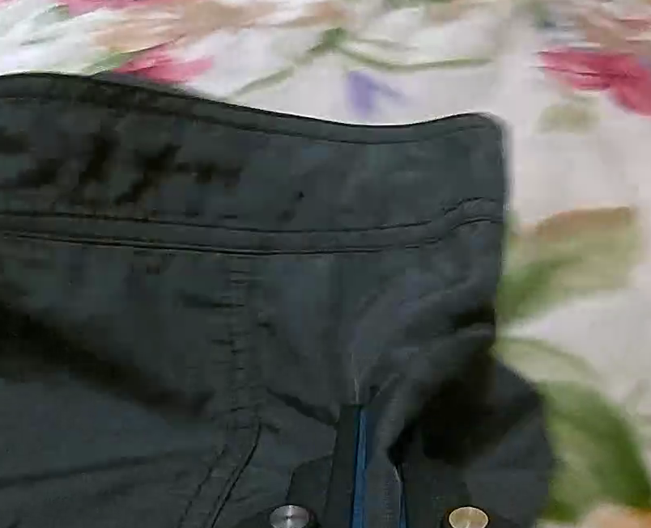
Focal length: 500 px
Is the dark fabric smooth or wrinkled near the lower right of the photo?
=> The dark fabric is wrinkled there.
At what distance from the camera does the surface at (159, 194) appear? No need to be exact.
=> 9 inches
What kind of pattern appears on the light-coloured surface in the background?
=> It has a floral pattern.
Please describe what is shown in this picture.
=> The picture shows part of a dark grey garment with stitched seams lying on a light fabric printed with colourful flowers and green leaves, with two round metallic pieces visible at the bottom edge.
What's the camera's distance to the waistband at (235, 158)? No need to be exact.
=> 9 inches
